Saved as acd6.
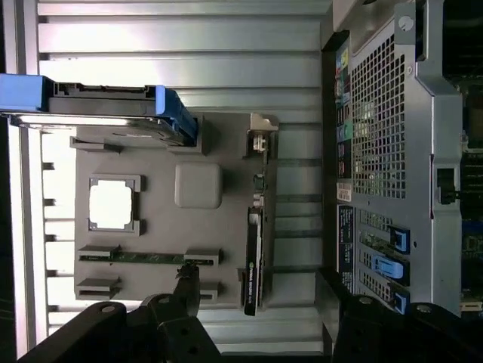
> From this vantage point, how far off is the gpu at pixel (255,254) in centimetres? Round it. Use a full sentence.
The range from the camera to the gpu at pixel (255,254) is 25cm.
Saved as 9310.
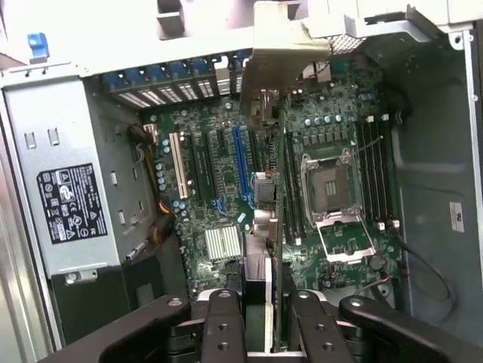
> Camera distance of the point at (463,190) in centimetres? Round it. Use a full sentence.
Measured from the camera, the point at (463,190) is 29cm away.
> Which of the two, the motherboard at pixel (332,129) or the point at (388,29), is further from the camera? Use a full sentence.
Between the point at (388,29) and the motherboard at pixel (332,129), the one that lies farther from the camera is the motherboard at pixel (332,129).
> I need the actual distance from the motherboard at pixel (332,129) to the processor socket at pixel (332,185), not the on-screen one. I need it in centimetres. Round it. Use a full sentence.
The motherboard at pixel (332,129) and the processor socket at pixel (332,185) sit about 8cm from each other.
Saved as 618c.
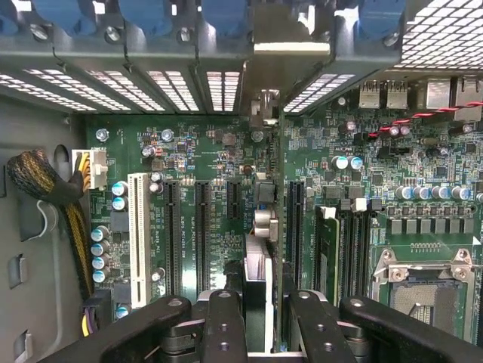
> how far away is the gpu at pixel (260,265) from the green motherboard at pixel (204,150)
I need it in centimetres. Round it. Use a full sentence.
Measured point to point, the green motherboard at pixel (204,150) and the gpu at pixel (260,265) are 9cm apart.
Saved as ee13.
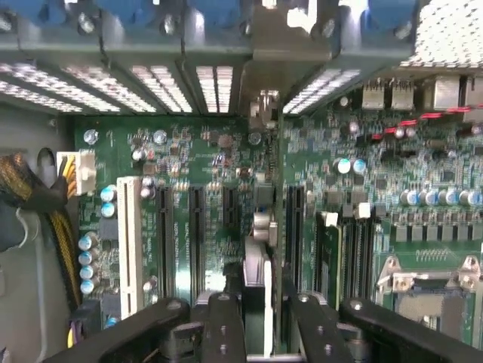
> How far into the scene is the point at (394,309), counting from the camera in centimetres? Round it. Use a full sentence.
As far as I can tell, the point at (394,309) is 20cm from the camera.
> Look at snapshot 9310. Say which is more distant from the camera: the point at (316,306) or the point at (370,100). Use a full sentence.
Of the point at (316,306) and the point at (370,100), the more distant from the viewpoint is the point at (370,100).
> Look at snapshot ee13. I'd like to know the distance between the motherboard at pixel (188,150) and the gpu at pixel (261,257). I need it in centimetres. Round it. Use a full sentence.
Measured in 3D, the distance from the motherboard at pixel (188,150) to the gpu at pixel (261,257) is 9cm.
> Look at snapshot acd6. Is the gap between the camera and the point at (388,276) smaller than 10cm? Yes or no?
no
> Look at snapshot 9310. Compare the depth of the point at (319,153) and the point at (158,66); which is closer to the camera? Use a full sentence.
Of the two, the point at (319,153) and the point at (158,66), the one nearest the camera is the point at (158,66).
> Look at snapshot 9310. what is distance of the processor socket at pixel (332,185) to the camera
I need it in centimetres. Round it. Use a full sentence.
The range from the camera to the processor socket at pixel (332,185) is 40cm.
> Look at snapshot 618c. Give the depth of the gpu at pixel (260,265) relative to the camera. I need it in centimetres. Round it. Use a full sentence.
Looking through the camera, the gpu at pixel (260,265) is about 13cm away.
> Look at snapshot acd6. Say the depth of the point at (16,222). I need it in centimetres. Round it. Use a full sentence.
The distance between the lens and the point at (16,222) is 33cm.
